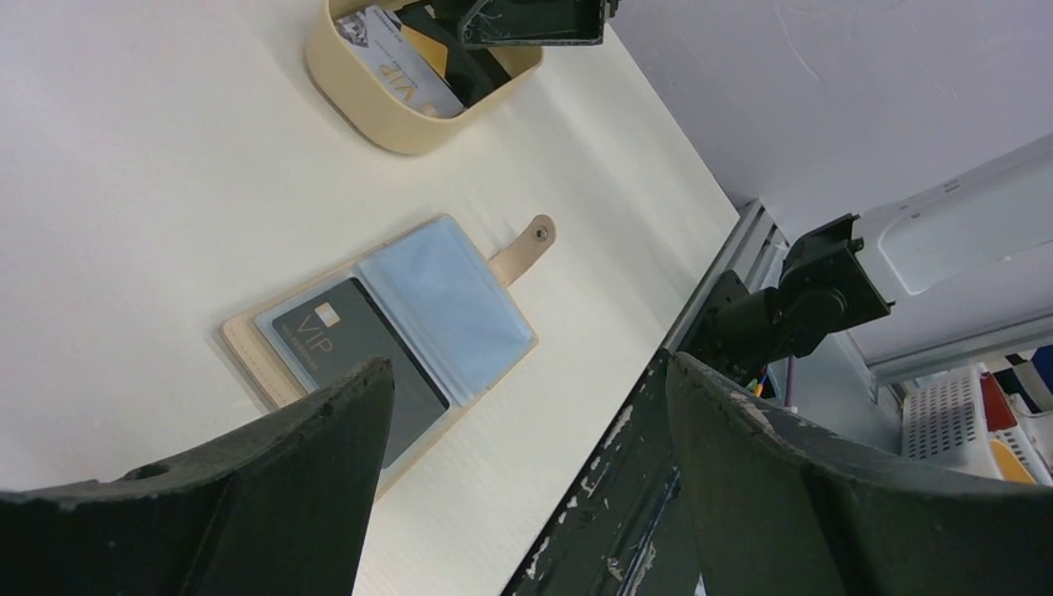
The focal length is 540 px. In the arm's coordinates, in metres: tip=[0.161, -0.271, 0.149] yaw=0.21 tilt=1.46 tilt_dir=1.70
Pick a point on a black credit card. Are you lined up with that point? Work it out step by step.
Black credit card: at (334, 329)
Spot straight below the gripper: (341, 469)
Offset right in the image ≈ -0.019 m
Offset up in the image ≈ 0.061 m
Image right, in the arm's axes = (cos(yaw), sin(yaw)) = (cos(0.21), sin(0.21)) = (0.978, 0.208)
Image up, in the arm's axes = (-sin(yaw), cos(yaw)) = (-0.208, 0.978)
Move = offset right × image right + offset up × image up = -0.019 × (0.978, 0.208) + 0.061 × (-0.208, 0.978) = (-0.031, 0.056) m
New position = tip + move = (0.161, -0.271) + (-0.031, 0.056) = (0.130, -0.215) m
Length of the move = √((-0.031)² + 0.056²) = 0.064 m
Lined up (within 0.02 m)? 0.064 ≥ 0.02, so no
